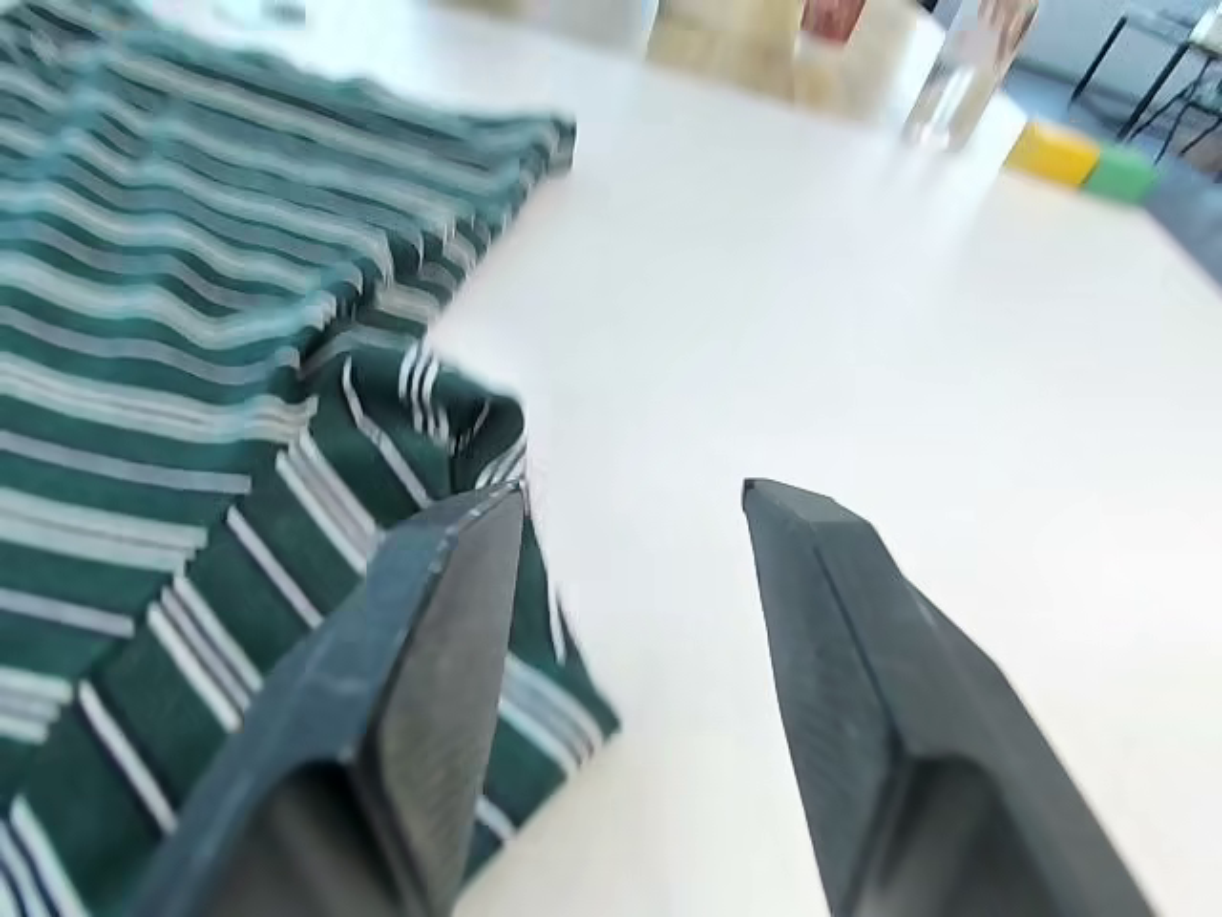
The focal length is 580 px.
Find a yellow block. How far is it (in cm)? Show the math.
Position in the image: (1054, 153)
Opposite edges: (1016, 142), (1095, 165)
Size in pixels = sqrt((1095 - 1016)^2 + (165 - 142)^2) = 82 px
Real size: about 6.6 cm
Distance from the camera = focal length * real size / size in pixels = 580 * 6.6 / 82 = 46.7 cm
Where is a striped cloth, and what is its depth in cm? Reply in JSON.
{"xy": [239, 234], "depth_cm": 21.8}
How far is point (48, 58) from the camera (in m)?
0.28
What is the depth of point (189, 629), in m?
0.13
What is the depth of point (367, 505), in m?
0.15
